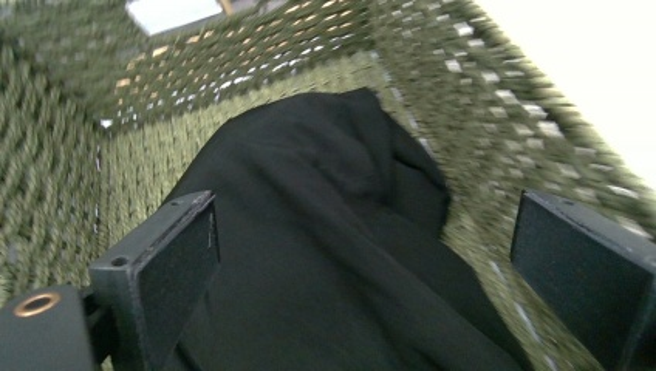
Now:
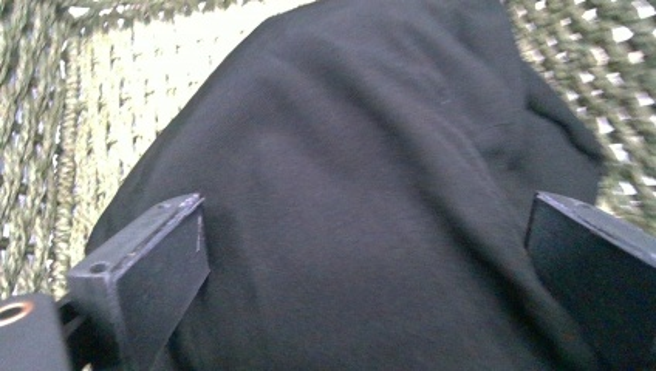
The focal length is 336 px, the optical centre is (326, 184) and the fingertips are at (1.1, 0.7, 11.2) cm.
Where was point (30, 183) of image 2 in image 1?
[81, 245]
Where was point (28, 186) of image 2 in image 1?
[80, 247]
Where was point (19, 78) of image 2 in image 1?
[73, 177]
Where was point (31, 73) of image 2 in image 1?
[80, 172]
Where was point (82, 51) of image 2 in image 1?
[110, 150]
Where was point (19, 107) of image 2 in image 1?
[73, 196]
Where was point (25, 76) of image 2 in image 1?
[76, 175]
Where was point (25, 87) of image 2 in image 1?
[76, 181]
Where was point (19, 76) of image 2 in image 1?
[73, 176]
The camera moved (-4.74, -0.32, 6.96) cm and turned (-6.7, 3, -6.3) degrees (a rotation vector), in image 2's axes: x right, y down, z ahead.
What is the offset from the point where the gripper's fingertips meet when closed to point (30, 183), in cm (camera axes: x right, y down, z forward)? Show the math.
Match in image 1: (81, 245)
Lens distortion: small
Corrected for the turn = (81, 245) rotated by (6.7, -3, 6.3) degrees = (52, 178)
Parallax in x = 52 − 30 = 22 px
Pixels from centre = 52 − 326 = -274 px
Depth = (focal length × move right − pixels from centre × move ahead) / parallax = (336 × (-4.74) − (-274) × 6.96) / 22 = (-1592.64 − (-1907.04)) / 22 = 314.4 / 22 = 14.3 cm
Right of the camera = (x − centre x) × depth / focal length = (30 − 326) × 14.3 / 336 = -12.6 cm
Down from the camera = (y − centre y) × depth / focal length = (183 − 184) × 14.3 / 336 = 0.0 cm
Offset = (right, down, depth) − fingertips = (-12.6, 0.0, 14.3) − (1.1, 0.7, 11.2) = (-13.7, -0.7, 3.1) cm
If I closed now, would that point be between the fingertips? no
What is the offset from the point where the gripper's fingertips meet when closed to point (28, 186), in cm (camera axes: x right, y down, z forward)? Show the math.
Match in image 1: (80, 247)
Lens distortion: small
Corrected for the turn = (80, 247) rotated by (6.7, -3, 6.3) degrees = (51, 180)
Parallax in x = 51 − 28 = 23 px
Pixels from centre = 51 − 326 = -275 px
Depth = (focal length × move right − pixels from centre × move ahead) / parallax = (336 × (-4.74) − (-275) × 6.96) / 23 = (-1592.64 − (-1914)) / 23 = 321.36 / 23 = 14.0 cm
Right of the camera ≈ -12.6 cm
Down from the camera ≈ 0.1 cm
Offset = (right, down, depth) − fingertips = (-12.6, 0.1, 14.0) − (1.1, 0.7, 11.2) = (-13.7, -0.6, 2.8) cm
If I closed now, would that point be between the fingertips? no
